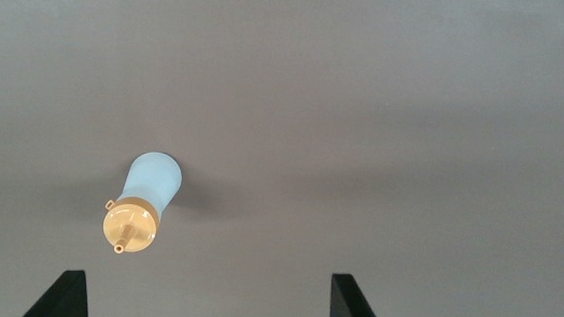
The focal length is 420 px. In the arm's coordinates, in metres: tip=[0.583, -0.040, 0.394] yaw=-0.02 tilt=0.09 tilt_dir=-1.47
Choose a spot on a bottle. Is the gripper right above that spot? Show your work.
Bottle: pixel (154, 177)
Going straight down, the gripper lands at: (224, 115)
Offset right in the picture ≈ -0.084 m
Offset up in the picture ≈ -0.063 m
Picture right, in the arm's axes = (cos(yaw), sin(yaw)) = (cos(-0.02), sin(-0.02)) = (1.000, -0.020)
Picture up, in the arm's axes = (-sin(yaw), cos(yaw)) = (0.020, 1.000)
Move = offset right · picture right + offset up · picture up = -0.084 · (1.000, -0.020) + (-0.063) · (0.020, 1.000) = (-0.085, -0.061) m
Target = tip + move = (0.583, -0.040) + (-0.085, -0.061) = (0.498, -0.101) m
Length of the move = √((-0.085)² + (-0.061)²) = 0.105 m
Lined up (within 0.02 m)? 0.105 ≥ 0.02, so no
